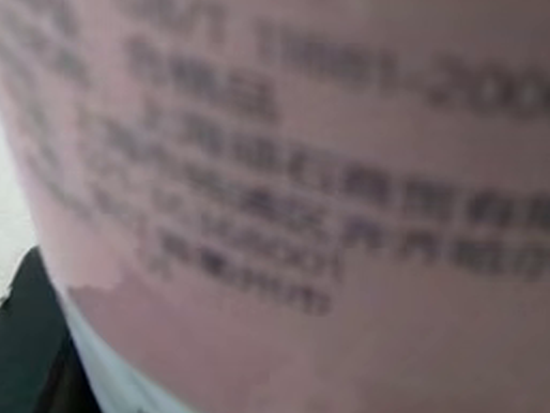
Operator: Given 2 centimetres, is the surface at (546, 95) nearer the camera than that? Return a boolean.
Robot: False
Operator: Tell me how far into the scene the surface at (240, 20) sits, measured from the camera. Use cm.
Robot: 4.4 centimetres.
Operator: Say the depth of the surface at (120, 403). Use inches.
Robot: 2.5 inches.
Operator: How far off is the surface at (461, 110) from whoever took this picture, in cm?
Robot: 4.3 centimetres.
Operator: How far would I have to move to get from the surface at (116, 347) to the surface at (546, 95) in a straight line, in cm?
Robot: 3.4 centimetres.
